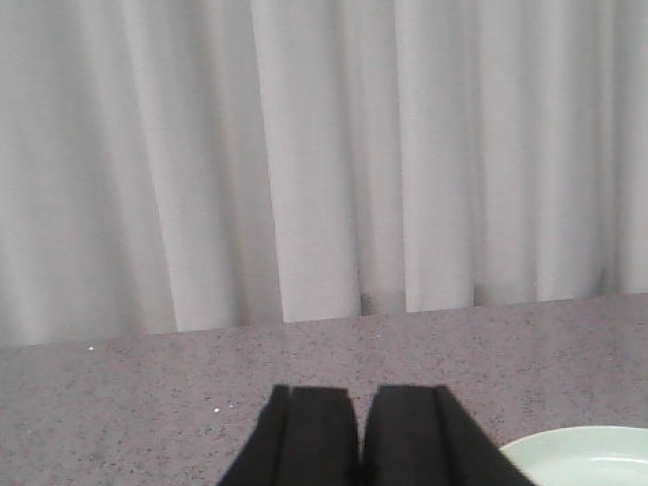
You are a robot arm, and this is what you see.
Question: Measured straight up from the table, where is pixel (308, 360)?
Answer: approx. 0.0 in

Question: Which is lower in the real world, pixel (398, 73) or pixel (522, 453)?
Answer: pixel (522, 453)

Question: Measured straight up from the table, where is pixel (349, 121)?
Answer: approx. 7.9 in

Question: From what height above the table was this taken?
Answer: approx. 10.3 in

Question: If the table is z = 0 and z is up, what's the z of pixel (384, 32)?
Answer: approx. 11.1 in

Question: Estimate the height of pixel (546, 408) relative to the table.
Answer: approx. 0.0 in

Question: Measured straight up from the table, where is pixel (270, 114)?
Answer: approx. 8.5 in

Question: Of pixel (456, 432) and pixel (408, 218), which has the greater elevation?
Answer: pixel (456, 432)

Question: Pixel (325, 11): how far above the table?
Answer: approx. 12.0 in

